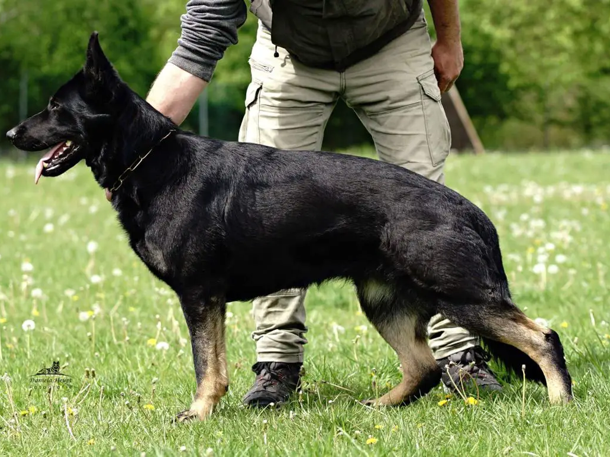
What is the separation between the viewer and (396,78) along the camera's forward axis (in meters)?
8.85

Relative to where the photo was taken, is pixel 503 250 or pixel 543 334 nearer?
pixel 543 334

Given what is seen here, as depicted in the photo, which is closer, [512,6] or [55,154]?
[55,154]

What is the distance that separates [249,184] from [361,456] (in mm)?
1915

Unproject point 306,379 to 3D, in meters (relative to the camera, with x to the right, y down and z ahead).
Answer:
(0.01, 0.81, 9.16)

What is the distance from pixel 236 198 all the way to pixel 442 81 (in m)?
2.28

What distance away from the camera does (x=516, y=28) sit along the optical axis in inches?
2982

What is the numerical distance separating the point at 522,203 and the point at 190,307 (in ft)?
53.9

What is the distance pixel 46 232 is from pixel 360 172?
12.8 meters

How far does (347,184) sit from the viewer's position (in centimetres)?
758

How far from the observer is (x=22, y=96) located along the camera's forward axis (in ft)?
204

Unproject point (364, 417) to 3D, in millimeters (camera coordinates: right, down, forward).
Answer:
(265, 839, 7545)

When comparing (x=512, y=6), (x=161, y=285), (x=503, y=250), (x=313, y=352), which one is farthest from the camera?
(x=512, y=6)

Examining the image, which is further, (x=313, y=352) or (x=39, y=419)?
(x=313, y=352)

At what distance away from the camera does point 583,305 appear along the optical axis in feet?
40.2

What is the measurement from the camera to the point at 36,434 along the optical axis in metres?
7.12

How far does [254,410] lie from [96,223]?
1371cm

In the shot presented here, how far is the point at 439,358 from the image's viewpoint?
926 centimetres

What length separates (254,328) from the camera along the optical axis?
11576mm

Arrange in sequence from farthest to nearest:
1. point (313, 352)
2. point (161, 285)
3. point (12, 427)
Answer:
point (161, 285) → point (313, 352) → point (12, 427)

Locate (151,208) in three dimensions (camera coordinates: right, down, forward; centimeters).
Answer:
(-70, -9, 779)

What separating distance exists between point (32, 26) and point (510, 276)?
191 ft

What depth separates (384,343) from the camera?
10.4 m
